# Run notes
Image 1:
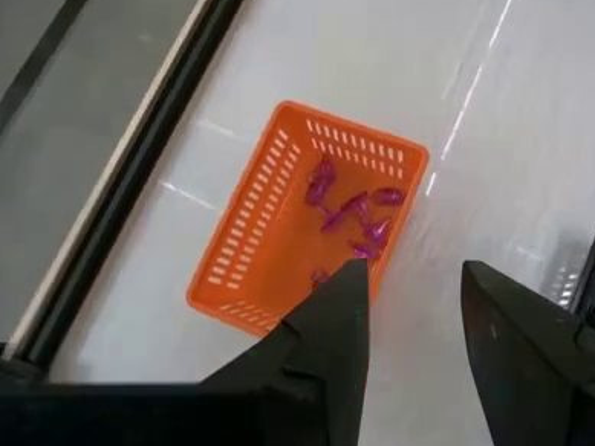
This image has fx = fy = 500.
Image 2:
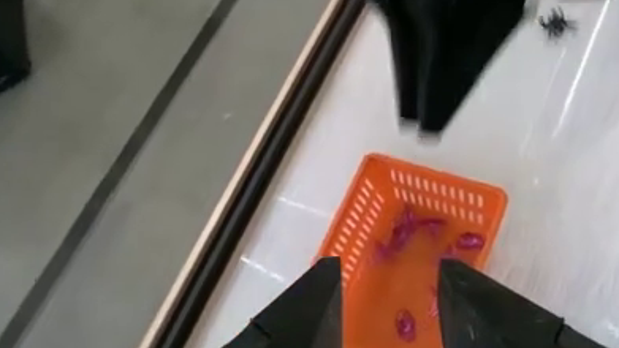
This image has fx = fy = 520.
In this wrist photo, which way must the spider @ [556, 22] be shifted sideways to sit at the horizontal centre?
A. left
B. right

A

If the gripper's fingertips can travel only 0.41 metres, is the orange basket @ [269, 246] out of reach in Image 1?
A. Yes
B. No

B

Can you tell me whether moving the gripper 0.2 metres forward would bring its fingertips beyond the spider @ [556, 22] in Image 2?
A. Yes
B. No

B

